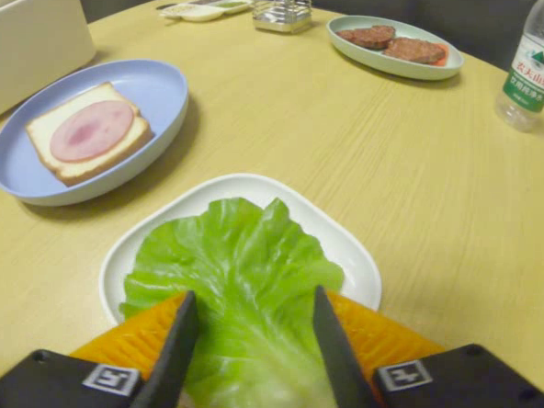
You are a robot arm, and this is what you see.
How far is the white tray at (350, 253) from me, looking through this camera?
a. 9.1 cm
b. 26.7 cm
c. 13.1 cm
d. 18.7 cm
d. 18.7 cm
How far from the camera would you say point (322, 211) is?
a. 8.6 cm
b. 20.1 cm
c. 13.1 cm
b. 20.1 cm
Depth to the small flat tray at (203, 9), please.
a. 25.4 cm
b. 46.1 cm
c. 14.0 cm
b. 46.1 cm
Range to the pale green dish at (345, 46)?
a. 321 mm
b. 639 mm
a. 321 mm
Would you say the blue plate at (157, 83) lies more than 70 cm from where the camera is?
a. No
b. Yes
a. No
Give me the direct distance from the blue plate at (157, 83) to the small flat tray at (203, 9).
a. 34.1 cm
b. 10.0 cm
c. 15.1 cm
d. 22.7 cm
a. 34.1 cm
